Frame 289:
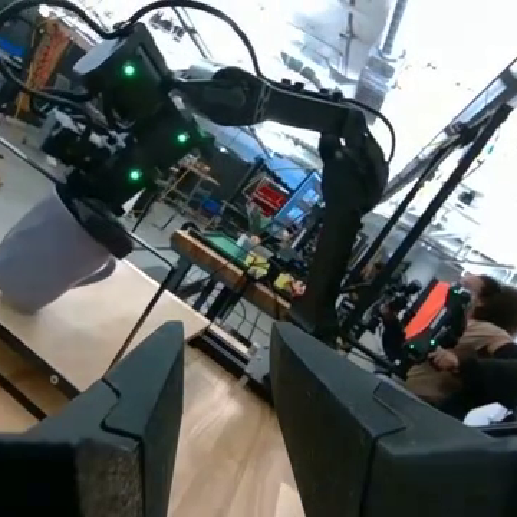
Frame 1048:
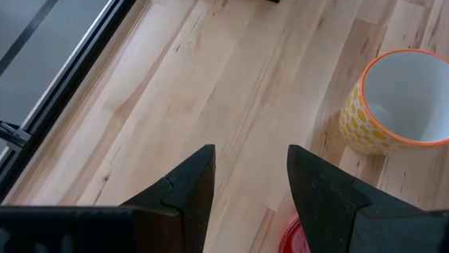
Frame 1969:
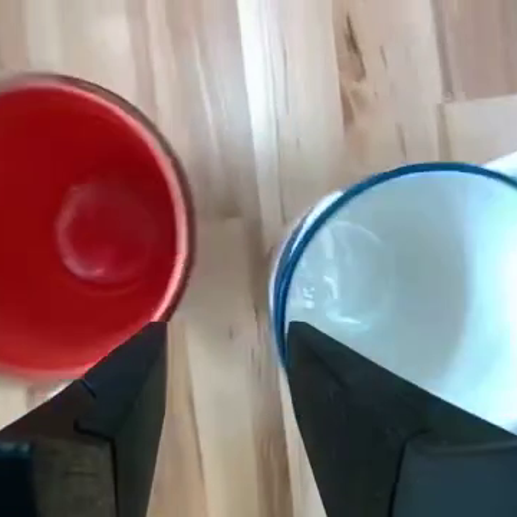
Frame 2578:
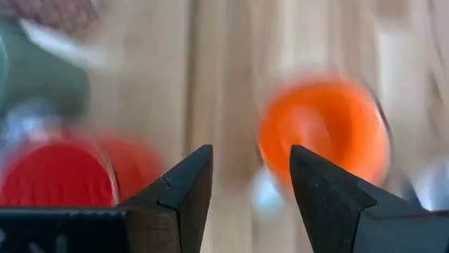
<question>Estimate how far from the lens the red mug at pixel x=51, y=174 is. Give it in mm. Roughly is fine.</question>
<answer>approx. 170 millimeters</answer>
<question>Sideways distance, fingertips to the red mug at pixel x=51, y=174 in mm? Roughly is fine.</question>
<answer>left by 131 millimeters</answer>
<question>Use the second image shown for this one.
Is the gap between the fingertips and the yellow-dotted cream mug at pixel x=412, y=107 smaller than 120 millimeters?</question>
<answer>no</answer>
